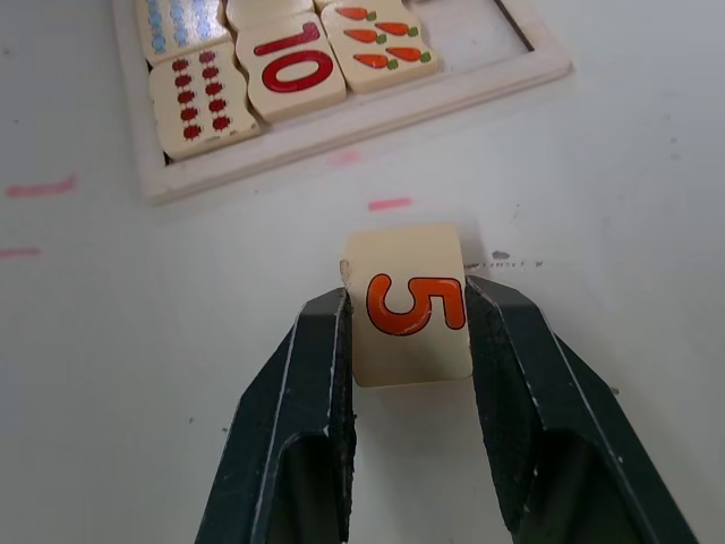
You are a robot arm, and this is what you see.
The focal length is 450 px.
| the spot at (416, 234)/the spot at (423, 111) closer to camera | the spot at (416, 234) |
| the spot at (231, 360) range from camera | 10.4 centimeters |
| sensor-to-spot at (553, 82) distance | 12.7 centimeters |
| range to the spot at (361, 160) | 12.3 centimeters |
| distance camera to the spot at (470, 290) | 9.4 centimeters |
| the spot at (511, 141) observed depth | 12.1 centimeters |
